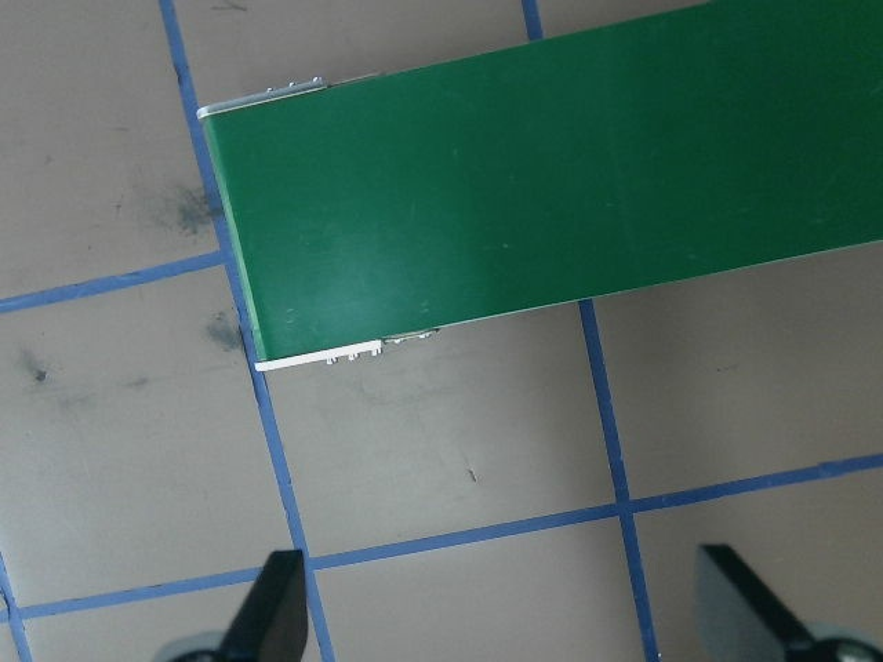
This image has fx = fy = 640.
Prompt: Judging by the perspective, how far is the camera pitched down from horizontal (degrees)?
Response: 82 degrees.

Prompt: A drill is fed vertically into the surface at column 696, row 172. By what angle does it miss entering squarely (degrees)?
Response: 2 degrees.

